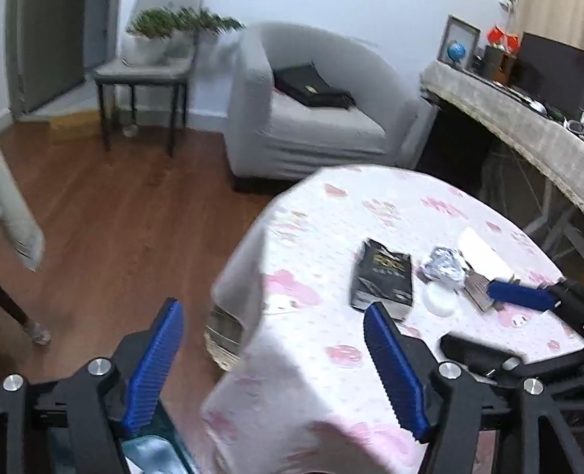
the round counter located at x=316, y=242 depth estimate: 323 millimeters
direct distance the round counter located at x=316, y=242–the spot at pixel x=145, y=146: 1398 millimeters
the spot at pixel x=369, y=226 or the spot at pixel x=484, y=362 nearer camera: The spot at pixel x=484, y=362
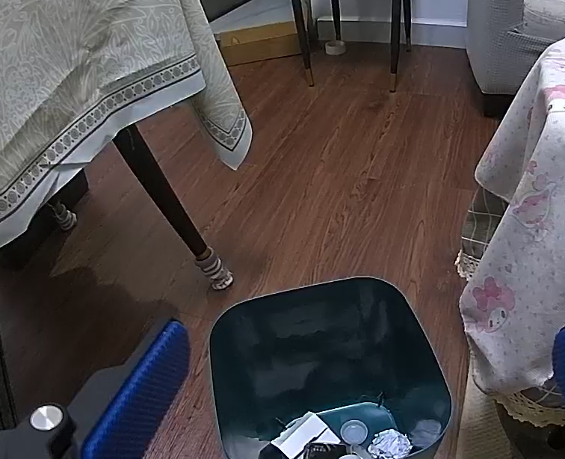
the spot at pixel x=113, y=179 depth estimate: 1305 millimeters
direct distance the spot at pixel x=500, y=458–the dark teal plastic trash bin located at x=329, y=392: 277 millimeters
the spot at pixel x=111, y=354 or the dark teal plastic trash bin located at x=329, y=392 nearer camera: The dark teal plastic trash bin located at x=329, y=392
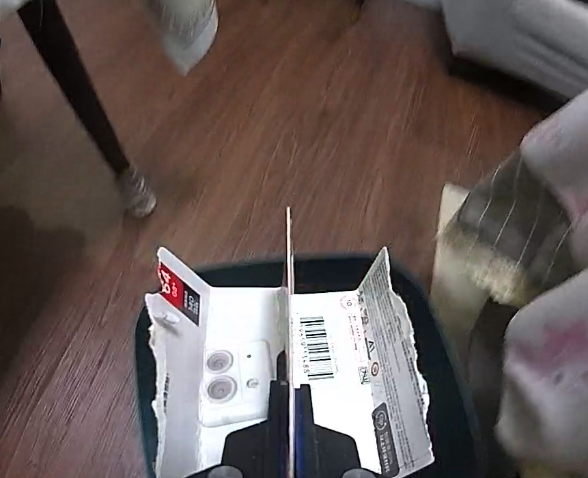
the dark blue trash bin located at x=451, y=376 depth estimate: 281 millimeters
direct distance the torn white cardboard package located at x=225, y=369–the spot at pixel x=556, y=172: 332 millimeters
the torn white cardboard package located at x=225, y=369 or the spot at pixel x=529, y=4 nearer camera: The torn white cardboard package located at x=225, y=369
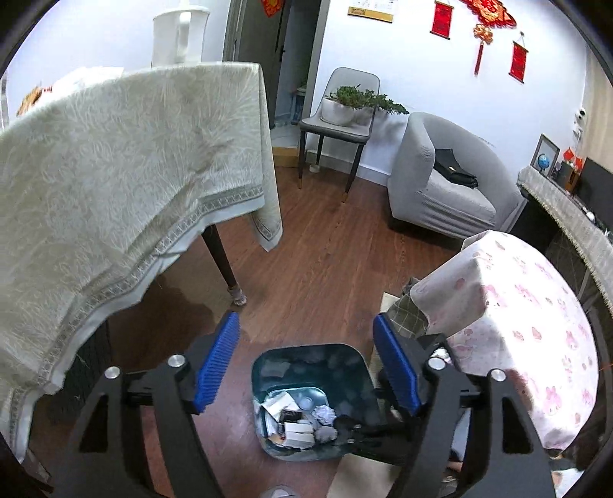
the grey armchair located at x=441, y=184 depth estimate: 1000 millimeters
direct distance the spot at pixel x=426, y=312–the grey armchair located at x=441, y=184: 848 millimeters
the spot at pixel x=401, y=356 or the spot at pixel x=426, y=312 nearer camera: The spot at pixel x=401, y=356
